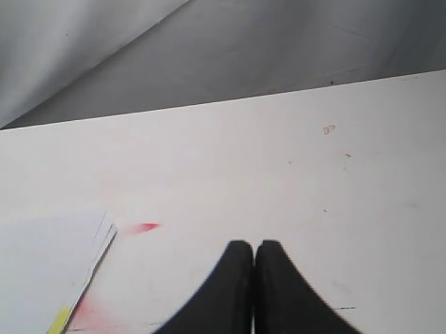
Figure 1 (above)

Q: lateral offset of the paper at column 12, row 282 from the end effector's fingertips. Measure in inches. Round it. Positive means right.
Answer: -8
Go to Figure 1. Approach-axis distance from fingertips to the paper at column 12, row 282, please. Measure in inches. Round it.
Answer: 10
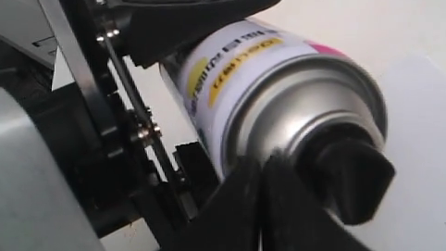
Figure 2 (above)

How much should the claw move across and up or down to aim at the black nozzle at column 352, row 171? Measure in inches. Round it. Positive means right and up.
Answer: +1, +0
